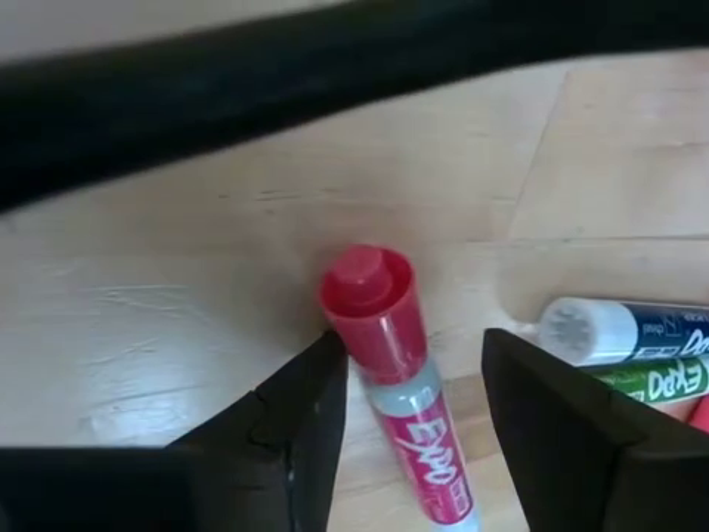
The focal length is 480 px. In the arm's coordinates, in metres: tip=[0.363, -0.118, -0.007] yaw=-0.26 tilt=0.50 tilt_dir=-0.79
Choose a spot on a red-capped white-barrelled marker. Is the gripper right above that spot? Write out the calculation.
Red-capped white-barrelled marker: at (398, 398)
Going straight down, the gripper lands at: (419, 354)
Error right in the image ≈ -0.012 m
Error up in the image ≈ 0.002 m
Image right, in the arm's axes = (cos(yaw), sin(yaw)) = (cos(-0.26), sin(-0.26)) = (0.966, -0.257)
Image up, in the arm's axes = (-sin(yaw), cos(yaw)) = (0.257, 0.966)
Move = error right × image right + error up × image up = -0.012 × (0.966, -0.257) + 0.002 × (0.257, 0.966) = (-0.011, 0.005) m
New position = tip + move = (0.363, -0.118) + (-0.011, 0.005) = (0.352, -0.113) m
Length of the move = √((-0.011)² + 0.005²) = 0.012 m
Lined up (within 0.02 m)? 0.012 < 0.02, so yes
